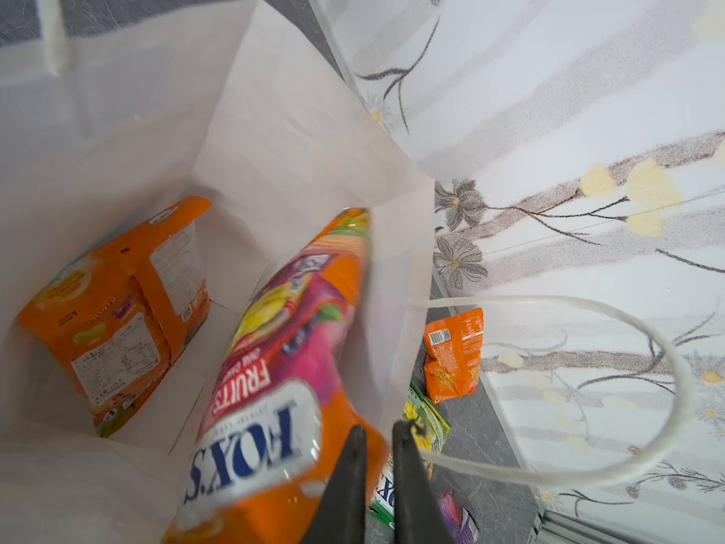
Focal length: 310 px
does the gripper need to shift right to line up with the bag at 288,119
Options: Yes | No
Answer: No
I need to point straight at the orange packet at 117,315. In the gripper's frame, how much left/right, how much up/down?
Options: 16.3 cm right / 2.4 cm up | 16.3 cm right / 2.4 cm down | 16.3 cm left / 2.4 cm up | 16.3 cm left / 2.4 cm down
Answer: 16.3 cm left / 2.4 cm down
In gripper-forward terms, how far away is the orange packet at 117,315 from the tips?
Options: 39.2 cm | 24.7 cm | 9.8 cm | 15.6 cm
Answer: 9.8 cm
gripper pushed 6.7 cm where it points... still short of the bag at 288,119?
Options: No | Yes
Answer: Yes
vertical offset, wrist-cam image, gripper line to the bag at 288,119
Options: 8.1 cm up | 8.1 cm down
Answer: 8.1 cm up
